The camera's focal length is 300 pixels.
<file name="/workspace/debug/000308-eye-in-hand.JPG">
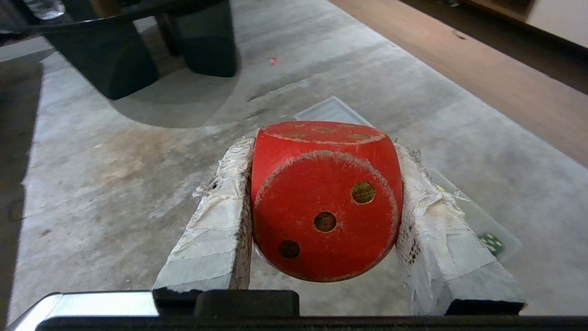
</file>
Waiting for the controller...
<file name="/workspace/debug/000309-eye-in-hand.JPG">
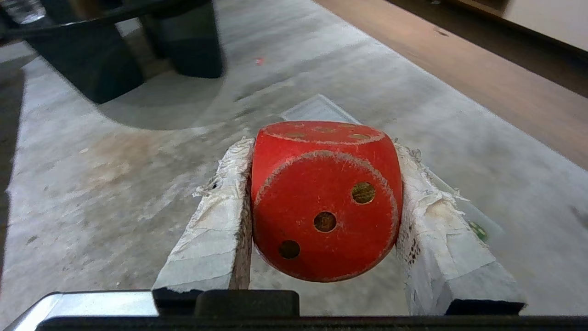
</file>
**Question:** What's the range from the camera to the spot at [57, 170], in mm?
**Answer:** roughly 1020 mm

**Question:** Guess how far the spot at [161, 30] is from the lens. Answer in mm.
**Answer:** roughly 1147 mm

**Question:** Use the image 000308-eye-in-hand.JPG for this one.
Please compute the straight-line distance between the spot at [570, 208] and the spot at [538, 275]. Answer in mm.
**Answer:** roughly 238 mm

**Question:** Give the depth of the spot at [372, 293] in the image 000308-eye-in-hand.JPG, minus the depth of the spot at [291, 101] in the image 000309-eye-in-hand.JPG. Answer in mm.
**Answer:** -456 mm

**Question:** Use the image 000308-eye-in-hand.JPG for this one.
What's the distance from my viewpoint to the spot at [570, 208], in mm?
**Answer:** roughly 766 mm

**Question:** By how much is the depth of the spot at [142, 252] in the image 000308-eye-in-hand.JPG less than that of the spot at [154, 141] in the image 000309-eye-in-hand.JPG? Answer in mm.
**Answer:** 269 mm

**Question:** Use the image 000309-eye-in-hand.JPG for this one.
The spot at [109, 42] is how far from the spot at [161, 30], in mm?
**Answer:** roughly 195 mm

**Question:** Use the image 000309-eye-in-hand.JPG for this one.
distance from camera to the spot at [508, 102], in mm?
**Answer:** roughly 1036 mm

